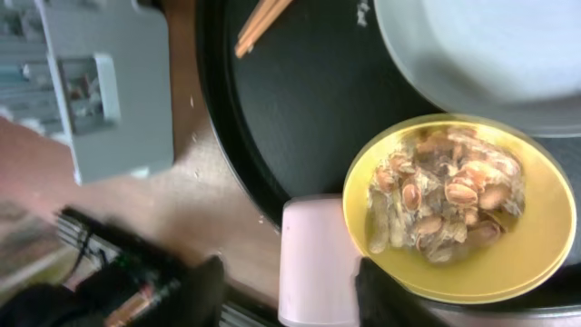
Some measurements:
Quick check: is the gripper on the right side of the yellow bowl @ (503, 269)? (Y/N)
N
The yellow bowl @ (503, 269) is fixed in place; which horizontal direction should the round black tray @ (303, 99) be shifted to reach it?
Right
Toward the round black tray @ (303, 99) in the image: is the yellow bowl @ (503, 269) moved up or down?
Up
